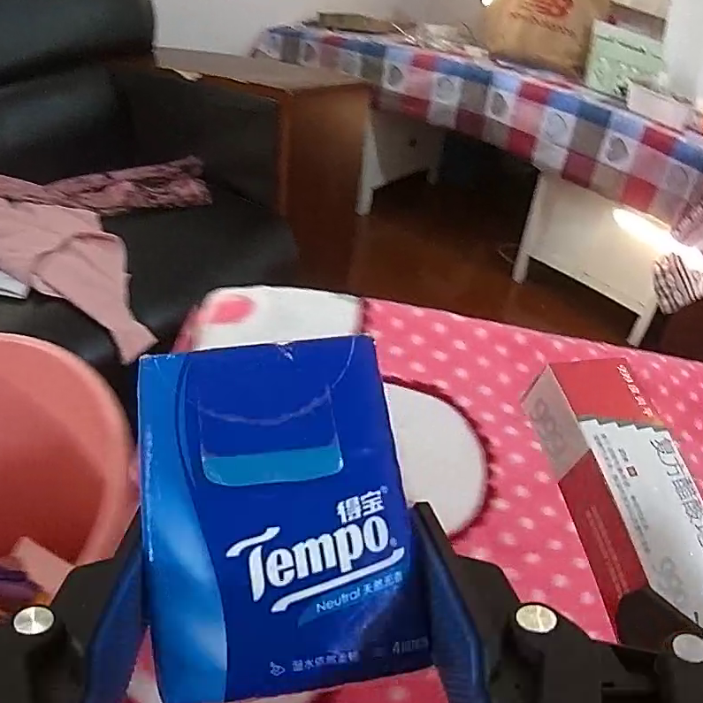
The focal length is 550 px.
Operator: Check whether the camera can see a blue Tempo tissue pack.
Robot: Yes
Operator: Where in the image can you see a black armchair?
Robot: (45, 132)
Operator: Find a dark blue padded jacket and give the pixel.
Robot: No dark blue padded jacket in view
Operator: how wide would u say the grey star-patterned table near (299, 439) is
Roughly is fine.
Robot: Not in view
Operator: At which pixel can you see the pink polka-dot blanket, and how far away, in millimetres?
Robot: (513, 516), 256 mm
